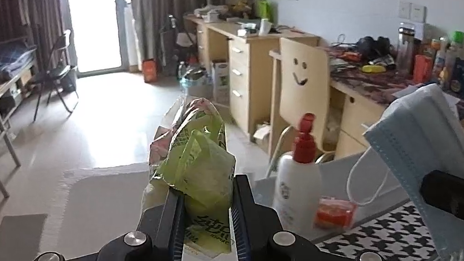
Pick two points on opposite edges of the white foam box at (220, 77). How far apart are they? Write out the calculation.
True span ≈ 38.3 cm
Edge pixels: (220, 61), (220, 103)
Span in pixels = 103 − 61 = 42 px
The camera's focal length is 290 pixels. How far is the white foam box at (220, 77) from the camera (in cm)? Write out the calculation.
Distance = focal length × true span / span in pixels = 290 × 38.3 / 42 = 264.5 cm
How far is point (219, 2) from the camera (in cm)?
357.3
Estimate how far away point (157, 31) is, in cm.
349.2
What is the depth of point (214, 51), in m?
2.612
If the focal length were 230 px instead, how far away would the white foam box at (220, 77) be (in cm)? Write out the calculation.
Distance = focal length × true span / span in pixels = 230 × 38.3 / 42 = 209.7 cm
